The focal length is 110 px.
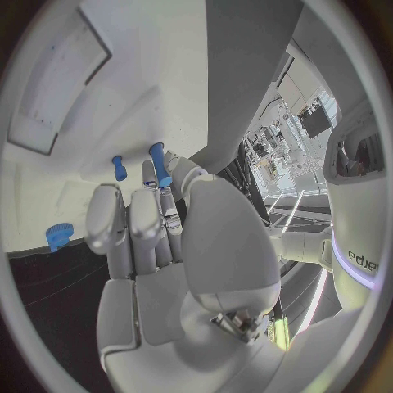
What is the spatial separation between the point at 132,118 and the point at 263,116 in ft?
8.237

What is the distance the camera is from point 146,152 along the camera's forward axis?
125 millimetres

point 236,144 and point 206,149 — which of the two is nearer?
point 206,149

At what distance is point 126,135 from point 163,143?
52 millimetres

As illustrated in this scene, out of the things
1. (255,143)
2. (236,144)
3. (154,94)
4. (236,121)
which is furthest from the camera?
(255,143)

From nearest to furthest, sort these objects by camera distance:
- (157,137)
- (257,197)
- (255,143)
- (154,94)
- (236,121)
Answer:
(154,94) < (157,137) < (236,121) < (257,197) < (255,143)

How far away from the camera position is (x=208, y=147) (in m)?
0.240

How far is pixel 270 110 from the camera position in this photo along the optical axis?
1464 mm

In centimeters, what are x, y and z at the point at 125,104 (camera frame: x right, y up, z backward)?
(-5.0, 5.4, -6.2)

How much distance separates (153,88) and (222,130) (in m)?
0.167

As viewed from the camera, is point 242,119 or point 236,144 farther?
point 236,144

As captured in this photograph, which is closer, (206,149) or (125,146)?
(125,146)

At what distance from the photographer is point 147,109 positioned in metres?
0.080

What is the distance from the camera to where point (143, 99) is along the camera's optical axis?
0.230 feet

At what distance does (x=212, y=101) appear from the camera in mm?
118

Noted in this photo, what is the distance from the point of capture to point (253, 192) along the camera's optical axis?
1.260m

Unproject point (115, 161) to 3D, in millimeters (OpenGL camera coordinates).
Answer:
(-79, 28, -96)

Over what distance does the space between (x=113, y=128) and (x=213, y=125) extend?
14.9 cm

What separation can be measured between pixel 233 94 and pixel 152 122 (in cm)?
11.5

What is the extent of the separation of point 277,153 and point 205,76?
3647 millimetres

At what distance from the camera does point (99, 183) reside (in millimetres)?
110

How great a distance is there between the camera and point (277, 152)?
2.590 meters

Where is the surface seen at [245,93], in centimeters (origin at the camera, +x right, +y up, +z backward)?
(8.5, 13.1, -13.5)
